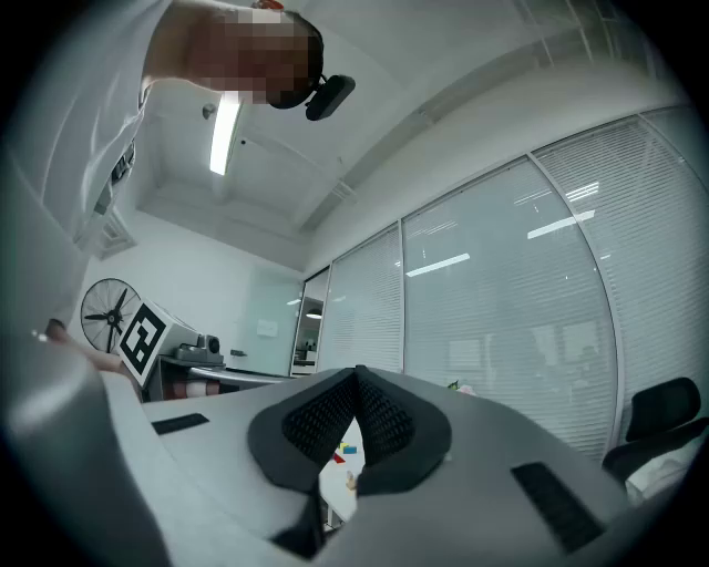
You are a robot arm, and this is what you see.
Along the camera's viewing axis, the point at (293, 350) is 2.4 metres out.
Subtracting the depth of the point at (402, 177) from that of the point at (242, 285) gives 0.6 metres.
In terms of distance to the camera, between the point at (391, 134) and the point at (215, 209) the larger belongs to the point at (215, 209).
